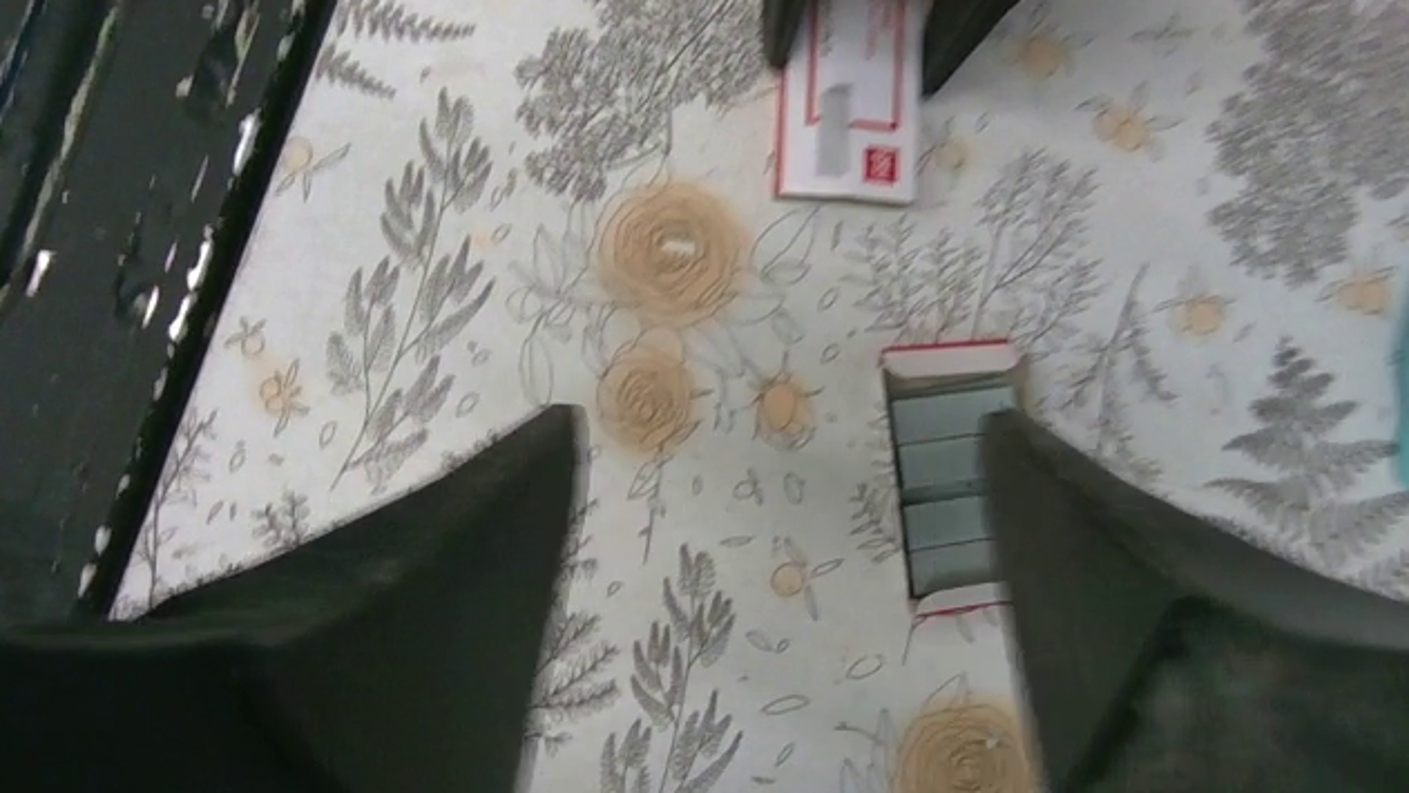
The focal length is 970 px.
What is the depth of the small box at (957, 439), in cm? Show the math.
True size ≈ 7.7 cm
Edge pixels: (951, 345), (969, 608)
Size in pixels = sqrt((969 - 951)^2 + (608 - 345)^2) = 264 px
Distance = focal length * true size / size in pixels = 970 * 7.7 / 264 = 28.3 cm
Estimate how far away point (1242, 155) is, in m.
0.302
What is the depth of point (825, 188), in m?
0.269
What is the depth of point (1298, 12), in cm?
30.8
